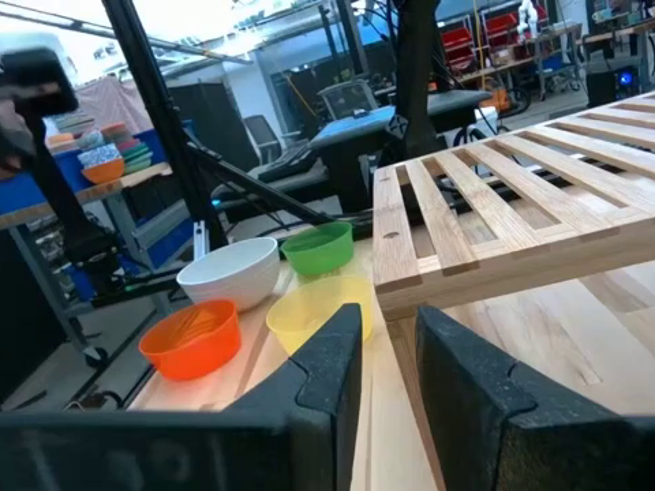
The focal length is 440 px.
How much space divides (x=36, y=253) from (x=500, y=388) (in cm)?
310.2

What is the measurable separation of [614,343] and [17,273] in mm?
3450

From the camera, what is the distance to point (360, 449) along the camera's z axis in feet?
1.075

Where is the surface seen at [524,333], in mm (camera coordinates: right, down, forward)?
(180, 80, 395)

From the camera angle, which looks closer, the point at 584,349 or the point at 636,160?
the point at 636,160

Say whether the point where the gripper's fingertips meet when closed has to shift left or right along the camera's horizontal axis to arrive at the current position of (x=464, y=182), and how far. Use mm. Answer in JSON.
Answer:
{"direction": "right", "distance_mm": 73}

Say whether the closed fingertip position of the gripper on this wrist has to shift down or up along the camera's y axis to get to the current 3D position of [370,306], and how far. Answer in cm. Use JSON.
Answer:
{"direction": "down", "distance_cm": 4.9}

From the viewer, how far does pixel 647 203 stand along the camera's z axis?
17.7 centimetres

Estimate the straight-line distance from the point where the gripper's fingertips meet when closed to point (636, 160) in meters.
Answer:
0.196

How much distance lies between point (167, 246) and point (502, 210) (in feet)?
10.463

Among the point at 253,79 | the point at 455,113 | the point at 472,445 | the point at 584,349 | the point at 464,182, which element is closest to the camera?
the point at 472,445

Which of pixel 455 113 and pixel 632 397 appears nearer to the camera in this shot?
pixel 632 397

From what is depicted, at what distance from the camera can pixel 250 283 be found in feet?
2.034

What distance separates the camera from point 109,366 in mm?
2700

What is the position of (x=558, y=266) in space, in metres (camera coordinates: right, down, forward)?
(0.095, 0.009, 0.177)

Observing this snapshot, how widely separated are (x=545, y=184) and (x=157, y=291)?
2.622 feet

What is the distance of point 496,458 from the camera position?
6.5cm

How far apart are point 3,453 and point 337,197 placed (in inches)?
45.90

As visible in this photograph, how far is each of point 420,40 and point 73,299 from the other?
2937 millimetres

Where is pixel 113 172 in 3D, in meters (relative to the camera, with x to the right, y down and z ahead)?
(-1.141, -0.391, 2.443)

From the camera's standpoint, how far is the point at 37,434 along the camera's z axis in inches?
1.44

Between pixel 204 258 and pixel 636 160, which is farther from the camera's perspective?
pixel 204 258

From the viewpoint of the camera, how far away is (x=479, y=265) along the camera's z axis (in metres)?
0.179

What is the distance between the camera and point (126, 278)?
946 mm

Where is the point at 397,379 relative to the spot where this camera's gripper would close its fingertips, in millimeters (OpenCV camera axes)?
(47, 100, 285)

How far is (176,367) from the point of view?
510mm

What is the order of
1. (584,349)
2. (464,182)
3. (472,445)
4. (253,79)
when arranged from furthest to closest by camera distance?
(253,79), (584,349), (464,182), (472,445)
